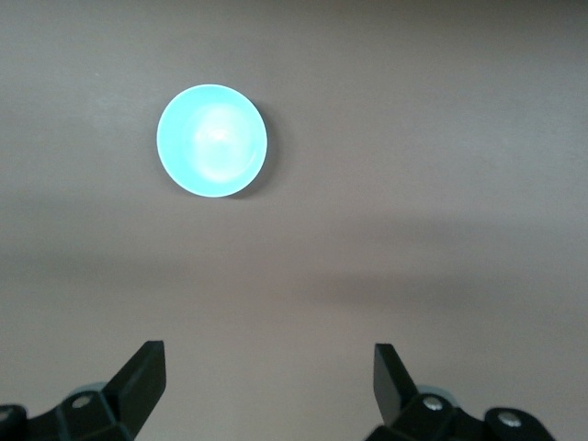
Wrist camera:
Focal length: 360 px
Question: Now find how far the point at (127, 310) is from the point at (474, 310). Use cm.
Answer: 46

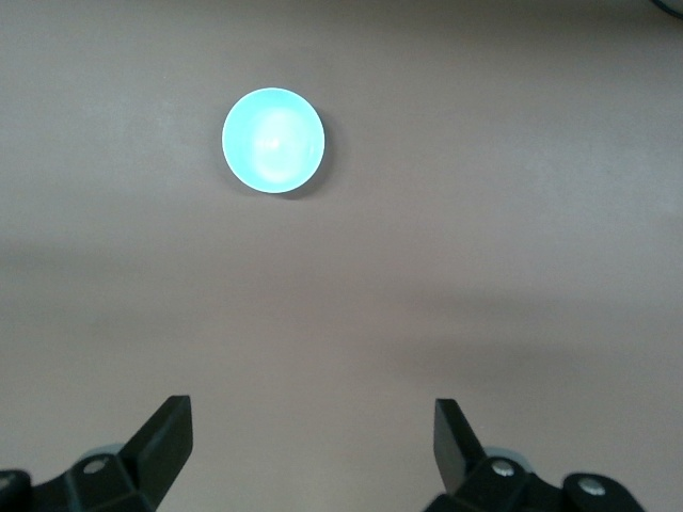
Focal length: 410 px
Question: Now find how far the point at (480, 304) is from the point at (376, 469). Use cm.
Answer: 28

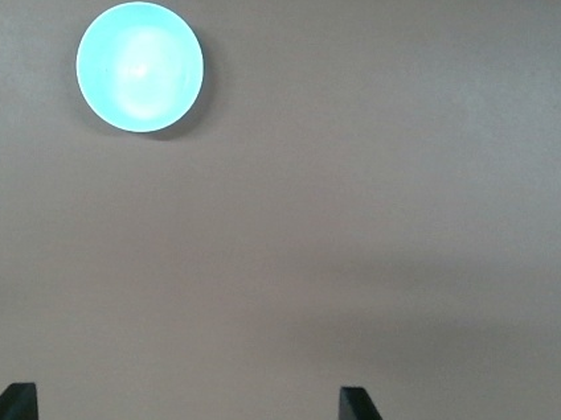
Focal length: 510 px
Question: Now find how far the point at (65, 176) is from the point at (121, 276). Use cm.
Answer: 12

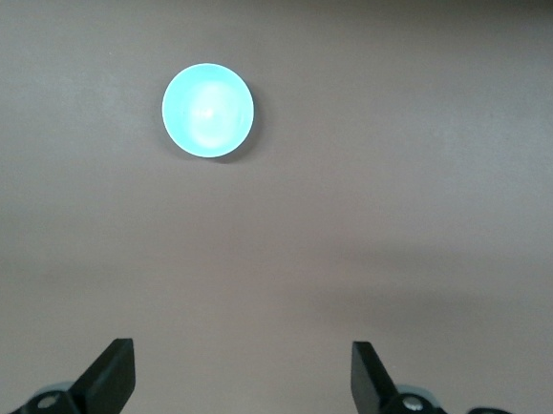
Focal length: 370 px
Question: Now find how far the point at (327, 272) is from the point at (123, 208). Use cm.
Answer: 32

